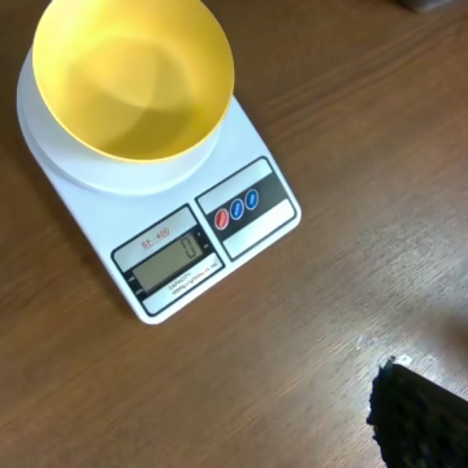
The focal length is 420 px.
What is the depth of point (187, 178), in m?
0.311
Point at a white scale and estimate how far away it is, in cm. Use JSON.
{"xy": [248, 221], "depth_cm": 32.4}
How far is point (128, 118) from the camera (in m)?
0.289
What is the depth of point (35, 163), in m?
0.313
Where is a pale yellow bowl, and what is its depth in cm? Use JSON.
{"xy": [133, 78], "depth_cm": 29.2}
